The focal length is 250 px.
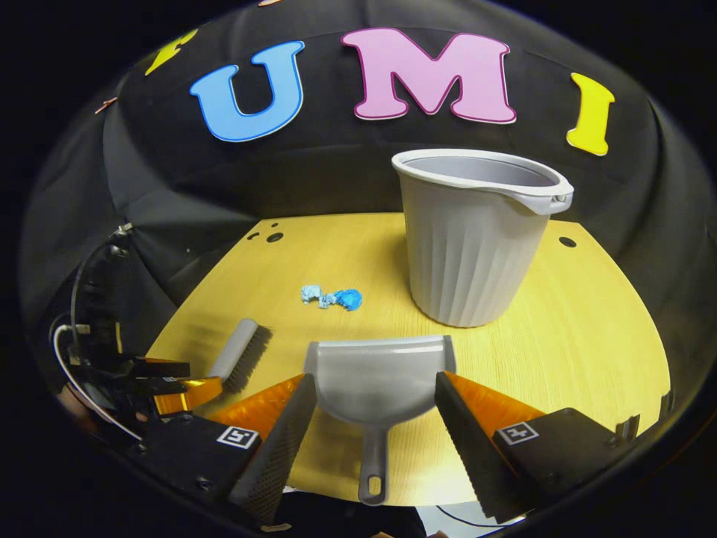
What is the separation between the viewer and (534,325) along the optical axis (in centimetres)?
29.2

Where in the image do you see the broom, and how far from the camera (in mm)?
(237, 356), 293 mm

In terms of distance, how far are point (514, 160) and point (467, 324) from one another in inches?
11.90

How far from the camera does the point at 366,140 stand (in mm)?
523

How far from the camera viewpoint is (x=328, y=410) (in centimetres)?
25.1

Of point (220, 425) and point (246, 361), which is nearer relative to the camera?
point (220, 425)

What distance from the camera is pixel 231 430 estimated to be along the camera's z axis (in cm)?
6.2

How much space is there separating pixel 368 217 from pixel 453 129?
38.1 centimetres

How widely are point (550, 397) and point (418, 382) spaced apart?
191 millimetres

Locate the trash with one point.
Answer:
[352,299]

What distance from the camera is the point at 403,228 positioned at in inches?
24.21

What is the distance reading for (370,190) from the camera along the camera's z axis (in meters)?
0.644

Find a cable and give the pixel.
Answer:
(68, 327)

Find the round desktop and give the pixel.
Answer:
(585, 336)

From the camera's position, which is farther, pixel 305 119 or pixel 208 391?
pixel 305 119

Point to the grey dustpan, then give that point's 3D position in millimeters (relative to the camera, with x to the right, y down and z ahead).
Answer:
(376, 376), at (23, 160, 283)

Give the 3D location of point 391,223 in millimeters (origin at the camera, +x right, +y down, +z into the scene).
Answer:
(91, -143, 648)

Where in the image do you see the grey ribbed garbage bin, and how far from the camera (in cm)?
(476,235), 21.7 cm

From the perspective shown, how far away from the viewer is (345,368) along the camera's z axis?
0.299 metres

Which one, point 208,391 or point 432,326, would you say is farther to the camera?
point 432,326

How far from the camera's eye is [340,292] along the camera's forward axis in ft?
1.338

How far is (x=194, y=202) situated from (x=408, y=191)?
0.831m

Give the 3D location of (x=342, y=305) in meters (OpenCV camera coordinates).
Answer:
(-0.028, 0.073, 0.411)
